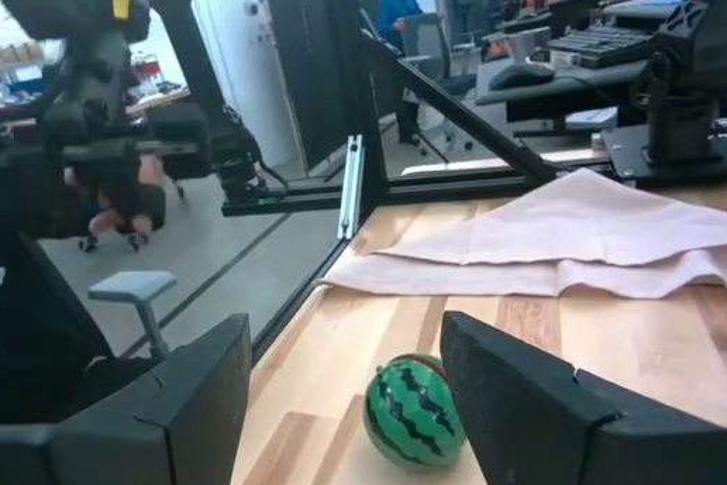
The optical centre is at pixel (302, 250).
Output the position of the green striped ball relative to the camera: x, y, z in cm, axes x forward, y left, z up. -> (23.9, -5.8, -9.1)
